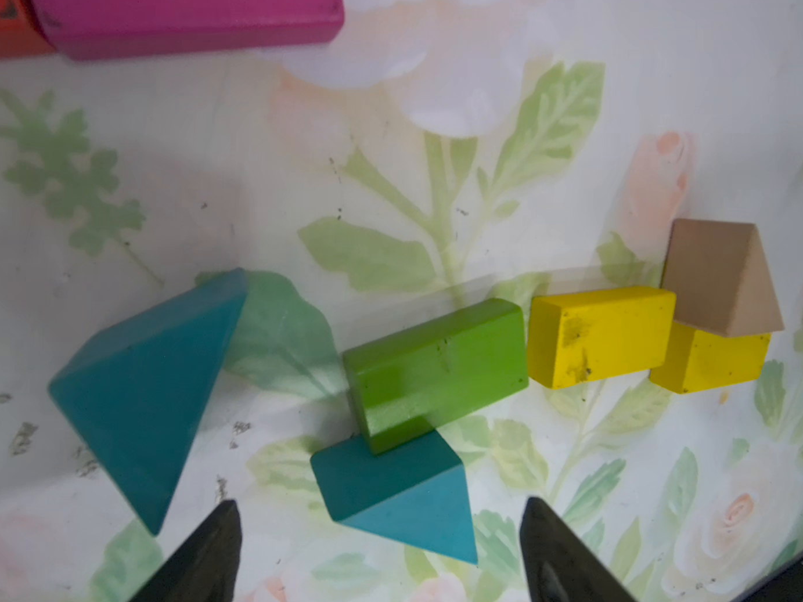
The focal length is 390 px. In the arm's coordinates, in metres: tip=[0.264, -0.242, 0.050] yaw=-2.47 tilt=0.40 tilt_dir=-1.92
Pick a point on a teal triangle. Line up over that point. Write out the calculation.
Teal triangle: pixel (396, 504)
Spot straight below the gripper: (353, 451)
Offset right in the picture ≈ 0.009 m
Offset up in the picture ≈ -0.007 m
Picture right, in the arm's axes = (cos(yaw), sin(yaw)) = (cos(-2.47), sin(-2.47)) = (-0.783, -0.622)
Picture up, in the arm's axes = (-sin(yaw), cos(yaw)) = (0.622, -0.783)
Move = offset right × picture right + offset up × picture up = 0.009 × (-0.783, -0.622) + (-0.007) × (0.622, -0.783) = (-0.011, 0.000) m
Goal = tip + move = (0.264, -0.242) + (-0.011, 0.000) = (0.253, -0.242) m
Length of the move = √((-0.011)² + 0.000²) = 0.011 m
Lined up before moving (within 0.02 m)? 0.011 < 0.02, so yes
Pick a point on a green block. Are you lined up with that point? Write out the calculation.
Green block: pixel (436, 370)
Spot straight below the gripper: (353, 451)
Offset right in the picture ≈ 0.027 m
Offset up in the picture ≈ 0.022 m
Picture right, in the arm's axes = (cos(yaw), sin(yaw)) = (cos(-2.47), sin(-2.47)) = (-0.783, -0.622)
Picture up, in the arm's axes = (-sin(yaw), cos(yaw)) = (0.622, -0.783)
Move = offset right × picture right + offset up × picture up = 0.027 × (-0.783, -0.622) + 0.022 × (0.622, -0.783) = (-0.007, -0.034) m
Goal = tip + move = (0.264, -0.242) + (-0.007, -0.034) = (0.257, -0.276) m
Length of the move = √((-0.007)² + (-0.034)²) = 0.035 m
Lined up (within 0.02 m)? 0.035 ≥ 0.02, so no
